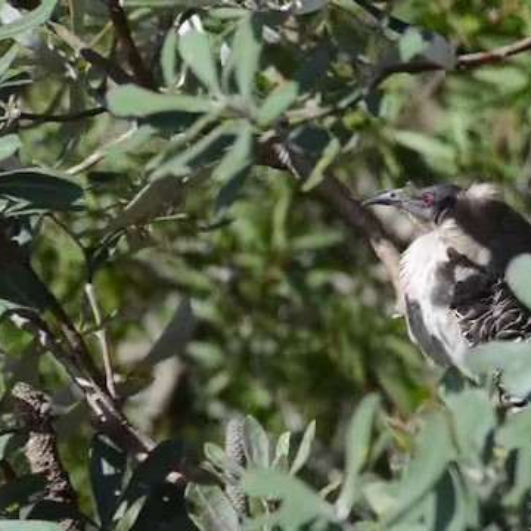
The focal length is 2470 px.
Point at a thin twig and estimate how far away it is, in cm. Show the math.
Pixel: (102, 338)
Edges: (89, 279), (117, 400)
Apparent size = sqrt((117 - 89)**2 + (400 - 279)**2) = 124 px
Real size ~ 6.1 cm
Distance from the camera = focal length * real size / apparent size = 2470 * 6.1 / 124 = 121.5 cm
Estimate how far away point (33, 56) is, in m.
1.141
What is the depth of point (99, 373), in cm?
116.6
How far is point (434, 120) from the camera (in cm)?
175.5
